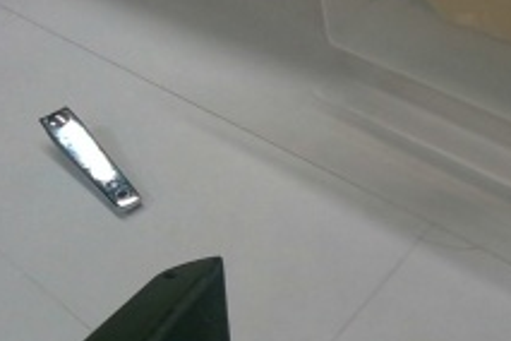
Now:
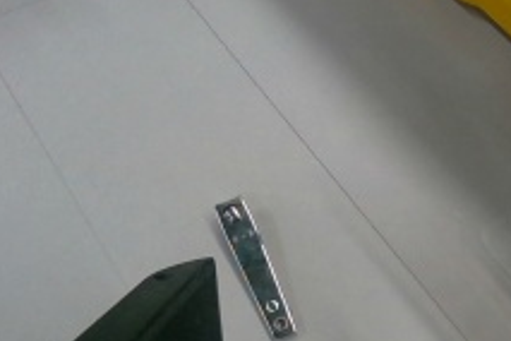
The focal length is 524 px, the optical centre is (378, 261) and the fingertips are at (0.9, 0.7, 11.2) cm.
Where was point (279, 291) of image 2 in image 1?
[119, 176]
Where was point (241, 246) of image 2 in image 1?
[71, 146]
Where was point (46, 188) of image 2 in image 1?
out of view
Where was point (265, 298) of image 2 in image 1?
[103, 183]
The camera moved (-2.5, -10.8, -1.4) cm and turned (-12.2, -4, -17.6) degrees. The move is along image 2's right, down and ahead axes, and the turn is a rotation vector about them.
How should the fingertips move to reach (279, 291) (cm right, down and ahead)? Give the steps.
Same point in image 1: (119, 176)
Lens distortion: small
With the camera's turn undone = (119, 176) rotated by (12.2, 4, 17.6) degrees = (202, -13)
Disparity in y = -13 − 291 = -304 px
Pixels from centre = -13 − 261 = -274 px
Depth = (focal length × move down − pixels from centre × move ahead) / disparity = (524 × (-10.8) − (-274) × (-1.4)) / (-304) = (-5659.2 − 383.6) / (-304) = -6042.8 / (-304) = 19.9 cm
Right of the camera = (x − centre x) × depth / focal length = (279 − 378) × 19.9 / 524 = -3.8 cm
Down from the camera = (y − centre y) × depth / focal length = (291 − 261) × 19.9 / 524 = 1.1 cm
Offset = (right, down, depth) − fingertips = (-3.8, 1.1, 19.9) − (0.9, 0.7, 11.2) = (-4.7, 0.4, 8.7) cm
Would closing now pinch that exact spot? no
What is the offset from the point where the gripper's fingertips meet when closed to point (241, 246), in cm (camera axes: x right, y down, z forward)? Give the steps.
Same point in image 1: (71, 146)
Lens distortion: small
With the camera's turn undone = (71, 146) rotated by (12.2, 4, 17.6) degrees = (161, -60)
Disparity in y = -60 − 246 = -306 px
Pixels from centre = -60 − 261 = -321 px
Depth = (focal length × move down − pixels from centre × move ahead) / disparity = (524 × (-10.8) − (-321) × (-1.4)) / (-306) = (-5659.2 − 449.4) / (-306) = -6108.6 / (-306) = 20.0 cm
Right of the camera = (x − centre x) × depth / focal length = (241 − 378) × 20.0 / 524 = -5.2 cm
Down from the camera = (y − centre y) × depth / focal length = (246 − 261) × 20.0 / 524 = -0.6 cm
Offset = (right, down, depth) − fingertips = (-5.2, -0.6, 20.0) − (0.9, 0.7, 11.2) = (-6.1, -1.3, 8.8) cm
Would closing now pinch that exact spot? no
